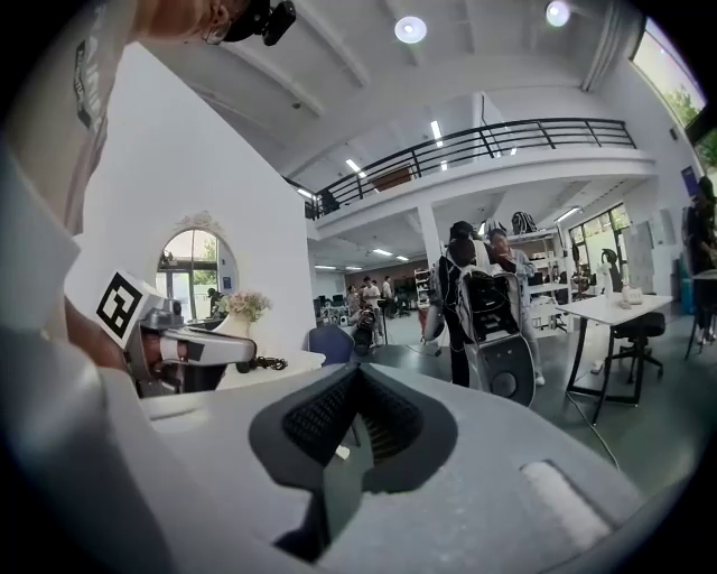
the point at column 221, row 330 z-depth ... 0.777 m
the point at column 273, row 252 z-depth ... 1.157 m
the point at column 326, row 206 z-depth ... 3.667 m
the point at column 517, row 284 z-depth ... 0.683 m
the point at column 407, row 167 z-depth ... 2.662 m
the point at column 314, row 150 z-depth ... 3.643 m
